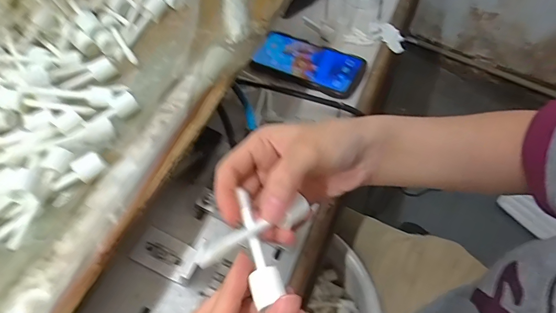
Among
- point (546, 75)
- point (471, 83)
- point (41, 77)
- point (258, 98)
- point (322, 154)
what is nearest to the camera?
point (322, 154)

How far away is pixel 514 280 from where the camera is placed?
25.8 centimetres

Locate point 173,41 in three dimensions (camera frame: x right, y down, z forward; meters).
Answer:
(-0.108, -0.119, 0.392)

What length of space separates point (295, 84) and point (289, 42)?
0.275ft

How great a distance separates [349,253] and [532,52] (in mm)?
1156

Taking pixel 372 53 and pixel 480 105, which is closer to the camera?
pixel 372 53

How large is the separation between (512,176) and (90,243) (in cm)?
34.1

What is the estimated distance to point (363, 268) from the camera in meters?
0.574

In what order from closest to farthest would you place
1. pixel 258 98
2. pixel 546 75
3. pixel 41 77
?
pixel 41 77 < pixel 258 98 < pixel 546 75

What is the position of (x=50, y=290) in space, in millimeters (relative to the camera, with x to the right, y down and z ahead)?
(-152, 90, 253)

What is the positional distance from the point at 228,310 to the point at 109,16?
0.350 metres

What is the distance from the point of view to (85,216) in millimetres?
279

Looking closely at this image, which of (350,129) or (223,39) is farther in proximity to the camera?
(223,39)

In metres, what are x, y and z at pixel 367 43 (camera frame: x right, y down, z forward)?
(0.141, -0.178, 0.601)

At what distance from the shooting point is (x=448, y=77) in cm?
157.6

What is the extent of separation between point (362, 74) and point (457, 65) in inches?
46.57

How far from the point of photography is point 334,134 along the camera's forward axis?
0.258m

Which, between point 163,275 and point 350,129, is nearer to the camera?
point 350,129

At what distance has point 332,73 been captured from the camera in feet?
1.828

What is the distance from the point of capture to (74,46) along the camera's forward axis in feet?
1.295

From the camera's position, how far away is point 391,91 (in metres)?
1.513

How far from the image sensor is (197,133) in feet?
1.114

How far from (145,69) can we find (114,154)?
103 millimetres
